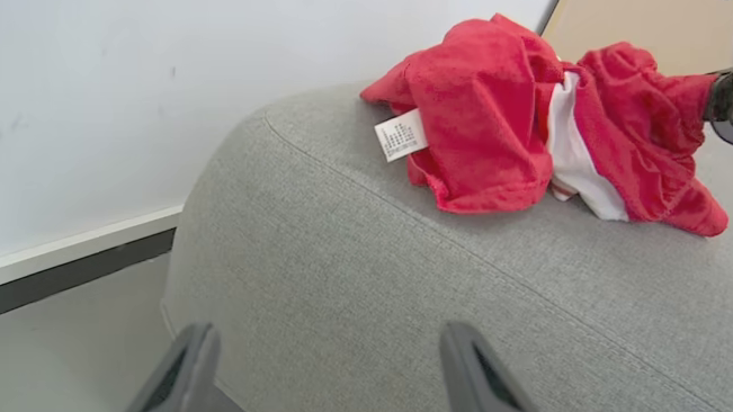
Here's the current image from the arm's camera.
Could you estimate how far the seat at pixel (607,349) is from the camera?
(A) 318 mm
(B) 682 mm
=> A
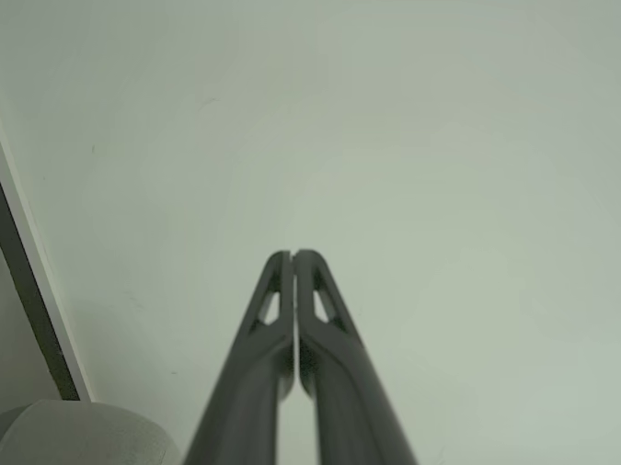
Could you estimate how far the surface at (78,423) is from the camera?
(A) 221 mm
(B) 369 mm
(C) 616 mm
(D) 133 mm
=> C
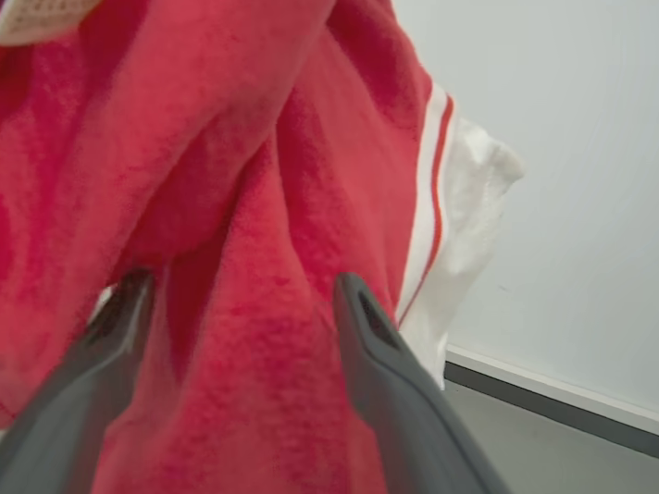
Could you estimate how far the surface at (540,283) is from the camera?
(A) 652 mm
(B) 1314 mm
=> A
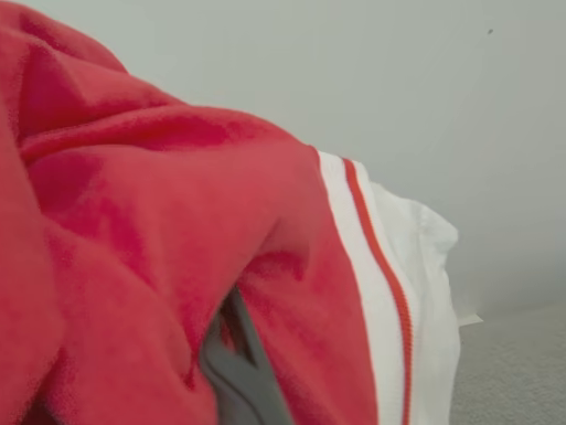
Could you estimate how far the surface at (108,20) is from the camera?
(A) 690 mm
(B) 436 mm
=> B
